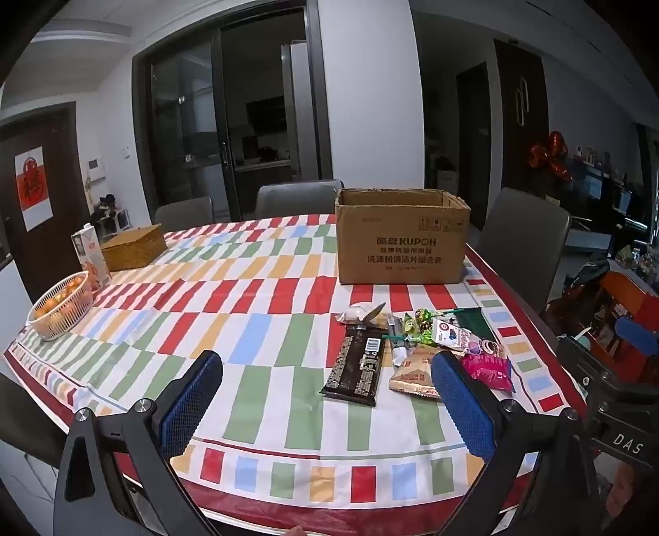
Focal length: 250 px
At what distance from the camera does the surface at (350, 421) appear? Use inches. Around 9.2 in
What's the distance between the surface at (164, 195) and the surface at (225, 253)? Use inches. Around 66.1 in
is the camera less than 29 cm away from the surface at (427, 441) Yep
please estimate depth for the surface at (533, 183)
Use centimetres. Around 187.3 cm
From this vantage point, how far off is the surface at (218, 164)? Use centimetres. Around 161.7 cm
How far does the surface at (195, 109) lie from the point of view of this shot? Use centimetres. Around 138.1 cm
